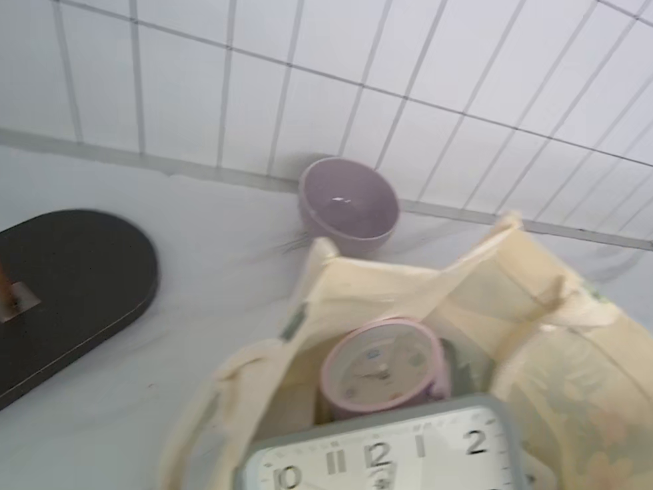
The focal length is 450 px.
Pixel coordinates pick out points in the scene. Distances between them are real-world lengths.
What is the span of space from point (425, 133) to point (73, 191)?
1.242 feet

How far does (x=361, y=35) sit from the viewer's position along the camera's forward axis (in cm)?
47.2

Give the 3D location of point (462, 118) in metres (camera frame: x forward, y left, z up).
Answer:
(0.543, -0.173, 0.147)

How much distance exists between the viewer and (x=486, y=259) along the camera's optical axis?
0.846ft

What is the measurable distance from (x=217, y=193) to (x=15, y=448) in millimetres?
275

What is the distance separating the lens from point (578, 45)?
471mm

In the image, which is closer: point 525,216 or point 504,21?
point 504,21

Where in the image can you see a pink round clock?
(381,371)

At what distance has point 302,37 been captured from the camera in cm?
47.3

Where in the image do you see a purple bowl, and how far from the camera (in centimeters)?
(348, 211), 54.5 centimeters

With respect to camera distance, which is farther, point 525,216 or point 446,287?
point 525,216

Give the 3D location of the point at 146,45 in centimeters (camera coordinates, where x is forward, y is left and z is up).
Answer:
(48.3, 16.3, 17.6)

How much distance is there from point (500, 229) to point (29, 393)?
1.181 feet

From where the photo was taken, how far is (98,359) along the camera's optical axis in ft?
1.325

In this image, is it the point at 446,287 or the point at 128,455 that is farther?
the point at 128,455

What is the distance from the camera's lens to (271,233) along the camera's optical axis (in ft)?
1.708

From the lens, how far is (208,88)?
0.515 m

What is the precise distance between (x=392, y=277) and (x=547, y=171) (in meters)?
0.496

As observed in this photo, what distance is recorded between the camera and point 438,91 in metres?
0.516
